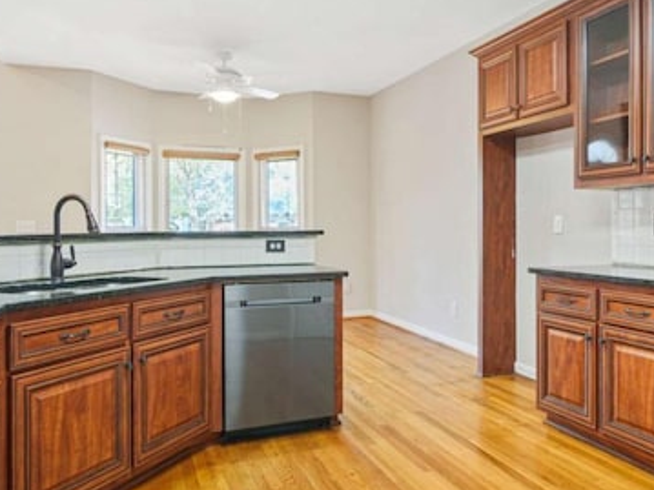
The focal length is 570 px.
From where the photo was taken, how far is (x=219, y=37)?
4.76m

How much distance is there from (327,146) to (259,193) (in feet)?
3.32

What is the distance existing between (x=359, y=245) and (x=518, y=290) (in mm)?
2697

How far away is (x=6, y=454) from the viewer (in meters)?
1.96

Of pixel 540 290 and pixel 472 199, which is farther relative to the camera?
pixel 472 199

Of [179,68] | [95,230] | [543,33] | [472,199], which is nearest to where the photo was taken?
[95,230]

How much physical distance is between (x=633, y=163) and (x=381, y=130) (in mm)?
3899

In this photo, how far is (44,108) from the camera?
5.70 meters

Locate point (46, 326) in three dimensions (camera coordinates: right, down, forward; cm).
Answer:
(-98, 29, 208)

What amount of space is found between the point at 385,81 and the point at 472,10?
6.93 ft

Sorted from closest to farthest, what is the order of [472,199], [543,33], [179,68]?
1. [543,33]
2. [472,199]
3. [179,68]

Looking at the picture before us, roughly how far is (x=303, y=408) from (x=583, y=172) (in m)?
2.06

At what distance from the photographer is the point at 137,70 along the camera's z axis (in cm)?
579

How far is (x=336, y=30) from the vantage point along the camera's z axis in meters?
4.50

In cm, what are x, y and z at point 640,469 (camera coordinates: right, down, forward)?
(146, 104, 256)

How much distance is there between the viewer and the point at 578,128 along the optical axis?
315cm

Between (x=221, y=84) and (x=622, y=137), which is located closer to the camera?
(x=622, y=137)

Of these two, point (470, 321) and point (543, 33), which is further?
point (470, 321)

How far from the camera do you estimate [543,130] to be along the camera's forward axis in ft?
12.7

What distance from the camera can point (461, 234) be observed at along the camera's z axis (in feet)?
16.1

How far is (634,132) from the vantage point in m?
2.78

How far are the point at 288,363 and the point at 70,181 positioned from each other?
3809 millimetres

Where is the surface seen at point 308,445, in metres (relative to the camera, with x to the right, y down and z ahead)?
(-0.09, 1.04, 3.00)
